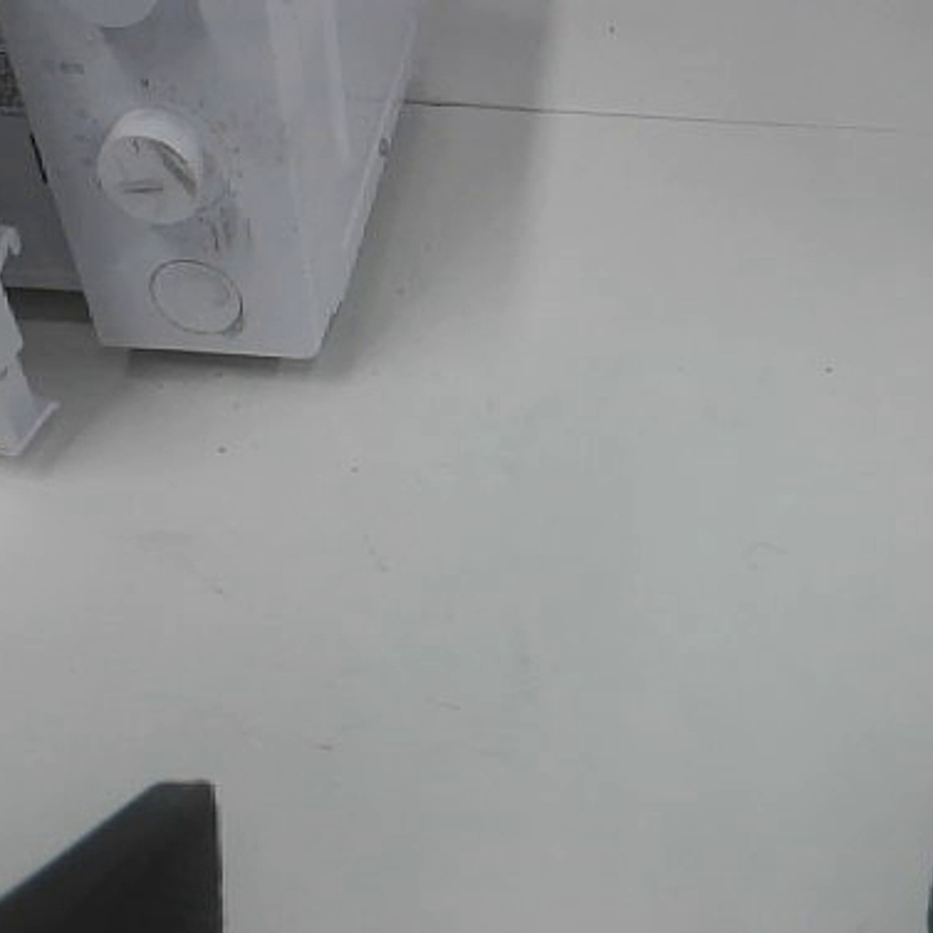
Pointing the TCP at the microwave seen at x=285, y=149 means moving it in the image up.
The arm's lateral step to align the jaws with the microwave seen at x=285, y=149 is 9.9 cm to the left.
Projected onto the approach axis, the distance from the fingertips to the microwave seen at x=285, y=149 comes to 37.5 cm.
